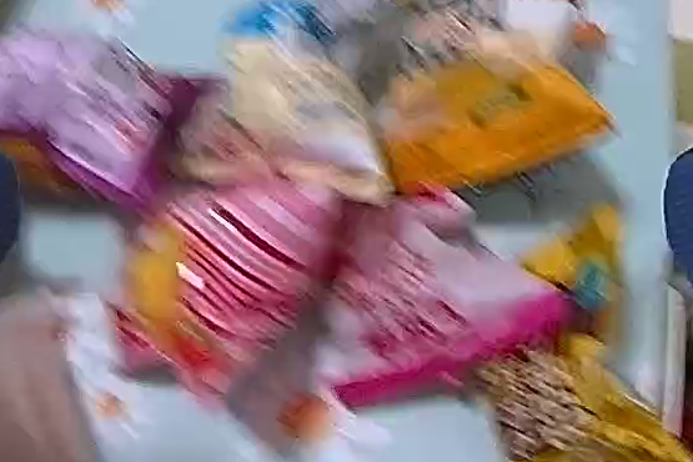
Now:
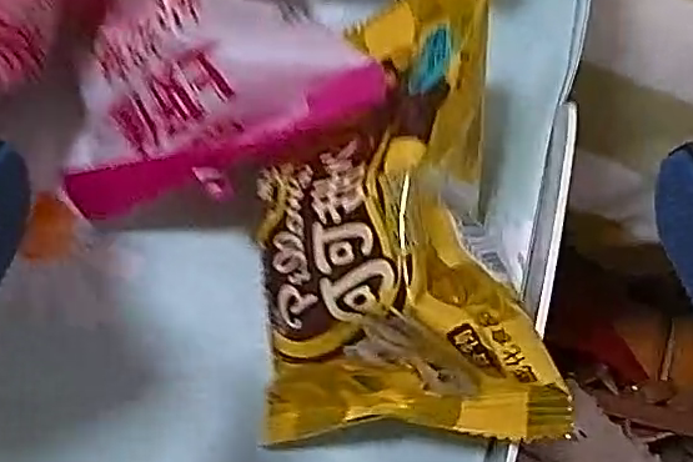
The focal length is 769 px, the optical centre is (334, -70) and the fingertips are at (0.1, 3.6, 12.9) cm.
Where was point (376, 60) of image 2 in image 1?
[554, 285]
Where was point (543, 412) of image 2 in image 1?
out of view
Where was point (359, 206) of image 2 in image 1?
[562, 381]
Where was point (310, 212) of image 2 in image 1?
[526, 387]
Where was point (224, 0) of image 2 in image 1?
[445, 259]
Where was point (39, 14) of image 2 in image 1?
[307, 281]
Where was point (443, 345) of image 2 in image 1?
[618, 450]
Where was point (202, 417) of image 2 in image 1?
out of view
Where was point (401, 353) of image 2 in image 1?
[590, 459]
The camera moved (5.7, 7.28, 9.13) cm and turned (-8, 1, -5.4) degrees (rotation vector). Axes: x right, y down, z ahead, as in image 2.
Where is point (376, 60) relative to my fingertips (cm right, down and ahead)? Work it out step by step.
In image 1: (554, 285)
Lens distortion: too large to triangulate
Estimated depth ~ 19.0 cm
Right of the camera = (x - centre x) * depth / focal length = (376 - 334) * 19.0 / 769 = 1.0 cm
Down from the camera = (y - centre y) * depth / focal length = (60 - (-70)) * 19.0 / 769 = 3.2 cm
From the fingertips = (right, down, depth) - fingertips = (1.0, 3.2, 19.0) - (0.1, 3.6, 12.9) = (0.9, -0.4, 6.1) cm
Would the fingertips close on that exact spot? no
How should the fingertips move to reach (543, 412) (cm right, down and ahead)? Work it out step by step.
In image 1: out of view, so can't triangulate
Estimated depth ~ 12.9 cm
Right of the camera ~ 4.2 cm
Down from the camera ~ 9.8 cm
From the fingertips = (right, down, depth) - fingertips = (4.2, 9.8, 12.9) - (0.1, 3.6, 12.9) = (4.1, 6.2, 0.0) cm
Would the fingertips close on that exact spot? no
